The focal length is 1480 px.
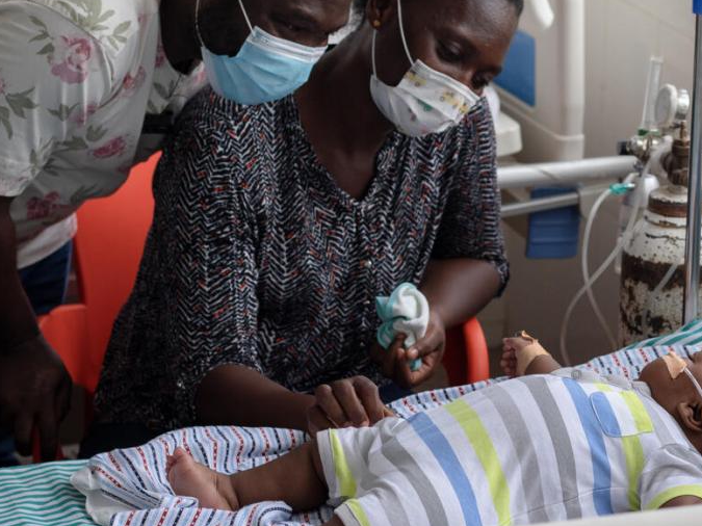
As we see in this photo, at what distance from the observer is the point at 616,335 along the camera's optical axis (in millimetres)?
3659

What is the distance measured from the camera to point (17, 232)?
230cm

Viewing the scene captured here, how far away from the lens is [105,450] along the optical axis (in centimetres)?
231

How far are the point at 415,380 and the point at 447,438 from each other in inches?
17.2

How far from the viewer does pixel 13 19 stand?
77.2 inches

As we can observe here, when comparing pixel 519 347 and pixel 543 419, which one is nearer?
pixel 543 419

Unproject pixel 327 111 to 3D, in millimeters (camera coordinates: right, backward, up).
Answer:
(-36, -2237, 228)

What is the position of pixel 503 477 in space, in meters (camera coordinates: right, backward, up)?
(0.19, -1.83, -0.27)

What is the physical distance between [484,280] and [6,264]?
78 centimetres

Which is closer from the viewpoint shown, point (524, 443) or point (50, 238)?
point (524, 443)

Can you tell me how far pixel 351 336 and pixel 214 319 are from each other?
10.8 inches

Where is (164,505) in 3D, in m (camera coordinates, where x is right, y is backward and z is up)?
(-0.23, -1.87, -0.30)

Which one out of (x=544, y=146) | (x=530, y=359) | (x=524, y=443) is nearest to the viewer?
(x=524, y=443)

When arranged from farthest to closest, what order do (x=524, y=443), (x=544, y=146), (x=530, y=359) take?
(x=544, y=146) → (x=530, y=359) → (x=524, y=443)

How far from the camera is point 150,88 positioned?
217 cm

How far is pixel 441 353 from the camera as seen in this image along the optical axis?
236 cm

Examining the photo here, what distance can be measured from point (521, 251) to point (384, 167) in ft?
5.51

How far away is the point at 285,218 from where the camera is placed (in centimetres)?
220

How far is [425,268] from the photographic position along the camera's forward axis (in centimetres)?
245

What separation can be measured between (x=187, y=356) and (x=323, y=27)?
20.5 inches

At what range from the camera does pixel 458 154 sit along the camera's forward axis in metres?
2.38

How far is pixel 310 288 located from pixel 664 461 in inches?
25.1

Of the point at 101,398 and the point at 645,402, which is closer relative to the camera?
the point at 645,402
